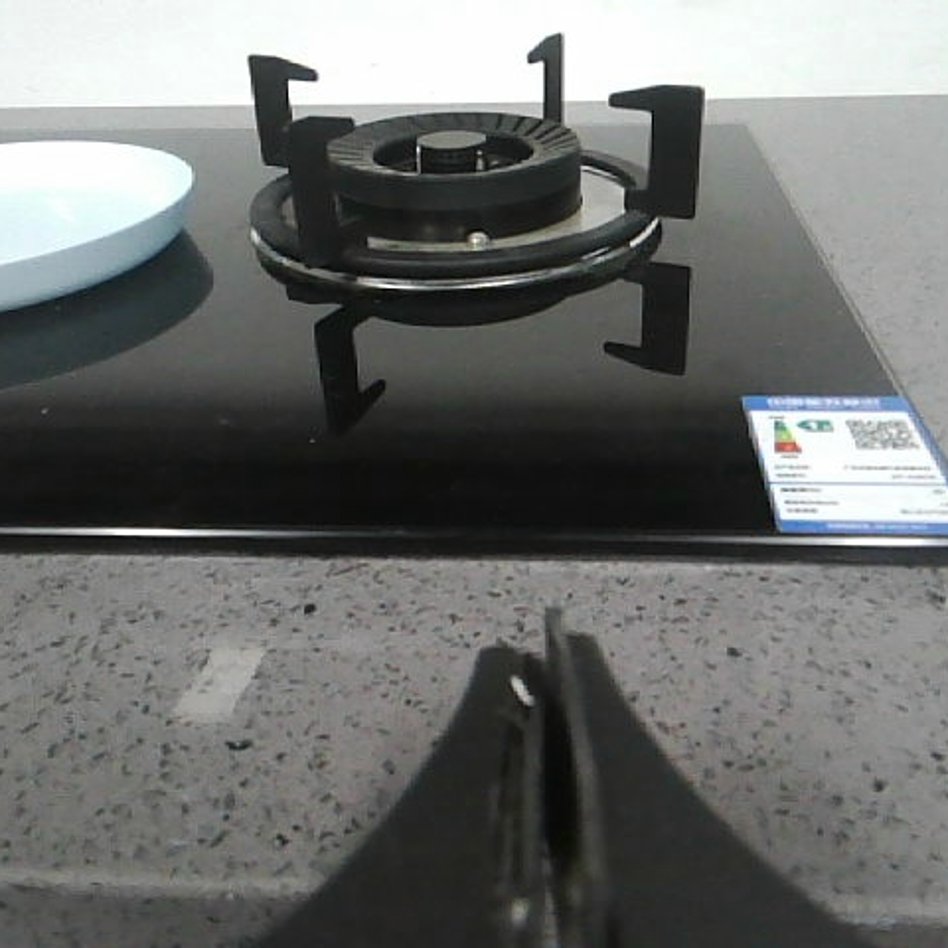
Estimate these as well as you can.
**Question:** In this image, how far are the gripper's fingertips from the plate at x=8, y=226 (millimetres)? Format: JSON
**Answer:** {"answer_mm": 411}

